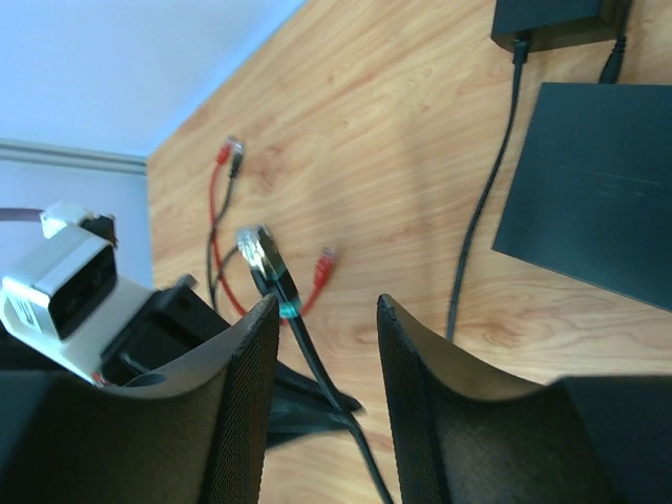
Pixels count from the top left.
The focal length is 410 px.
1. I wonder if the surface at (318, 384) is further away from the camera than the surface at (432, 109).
no
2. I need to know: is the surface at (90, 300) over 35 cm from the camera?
no
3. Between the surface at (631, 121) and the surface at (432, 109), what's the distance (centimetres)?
14.1 cm
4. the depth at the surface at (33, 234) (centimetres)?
72.0 cm
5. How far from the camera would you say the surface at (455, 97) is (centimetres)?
29.4 cm
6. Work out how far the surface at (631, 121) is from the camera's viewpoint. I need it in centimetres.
19.3 cm
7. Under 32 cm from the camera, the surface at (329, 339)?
no
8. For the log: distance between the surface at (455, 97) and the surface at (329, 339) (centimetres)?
24.5 cm
